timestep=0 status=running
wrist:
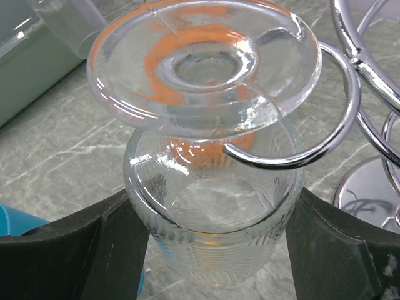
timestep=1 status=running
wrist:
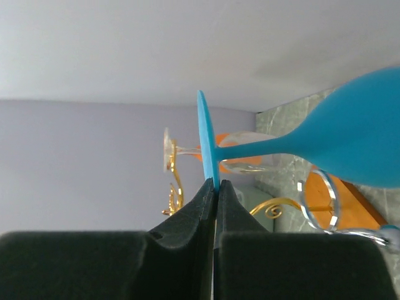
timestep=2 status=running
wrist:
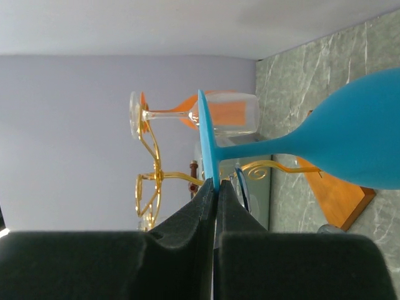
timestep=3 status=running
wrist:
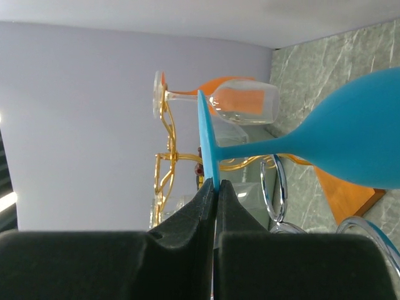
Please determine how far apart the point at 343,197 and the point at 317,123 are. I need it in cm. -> roughly 38.2 centimetres
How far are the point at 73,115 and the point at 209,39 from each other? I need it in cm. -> roughly 51.8 centimetres
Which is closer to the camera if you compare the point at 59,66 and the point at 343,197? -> the point at 343,197
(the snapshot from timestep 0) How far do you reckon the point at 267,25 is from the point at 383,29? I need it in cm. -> roughly 40.5 centimetres
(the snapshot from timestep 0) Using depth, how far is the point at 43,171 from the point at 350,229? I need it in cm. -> roughly 50.4 centimetres
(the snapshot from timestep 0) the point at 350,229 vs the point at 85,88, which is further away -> the point at 85,88
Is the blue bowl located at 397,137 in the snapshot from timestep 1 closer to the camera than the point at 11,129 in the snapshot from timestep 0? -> yes
